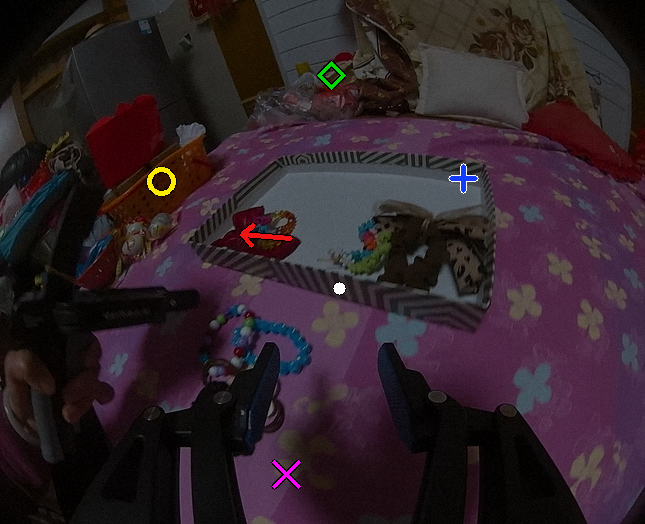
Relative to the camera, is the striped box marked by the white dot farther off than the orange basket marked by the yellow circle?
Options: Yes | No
No
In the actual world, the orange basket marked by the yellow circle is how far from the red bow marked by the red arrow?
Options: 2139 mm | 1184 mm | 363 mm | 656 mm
363 mm
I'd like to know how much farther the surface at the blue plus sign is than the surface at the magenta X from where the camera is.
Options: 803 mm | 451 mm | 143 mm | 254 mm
143 mm
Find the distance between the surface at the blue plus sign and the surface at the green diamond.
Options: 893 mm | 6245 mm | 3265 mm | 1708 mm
893 mm
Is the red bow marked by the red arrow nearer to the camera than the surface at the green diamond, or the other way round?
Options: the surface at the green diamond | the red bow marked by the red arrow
the red bow marked by the red arrow
